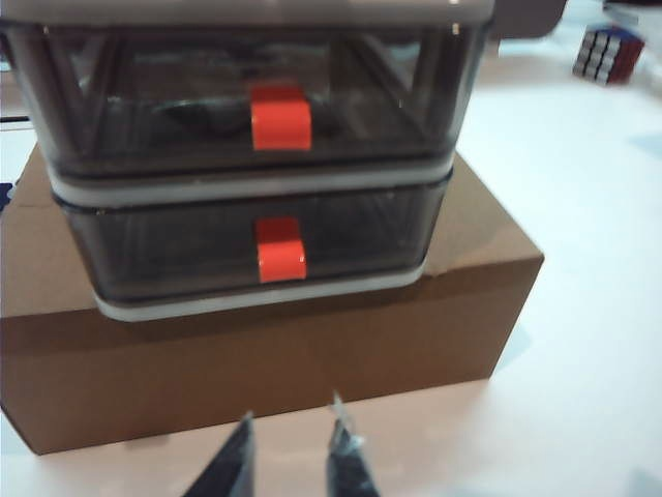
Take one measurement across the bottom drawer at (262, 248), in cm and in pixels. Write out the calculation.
Actual size ≈ 13.0 cm
Edge pixels: (84, 258), (430, 239)
Apparent size = √((430 − 84)² + (258 − 239)²) = 347 px
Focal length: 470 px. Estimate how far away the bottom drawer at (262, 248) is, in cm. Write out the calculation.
Depth = focal length × actual size ÷ apparent size = 470 × 13.0 ÷ 347 = 17.6 cm
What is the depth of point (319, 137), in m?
0.154
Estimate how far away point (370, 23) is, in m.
0.133
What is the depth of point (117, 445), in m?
0.227
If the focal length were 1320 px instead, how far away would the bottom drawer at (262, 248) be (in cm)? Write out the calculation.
Depth = focal length × actual size ÷ apparent size = 1320 × 13.0 ÷ 347 = 49.5 cm
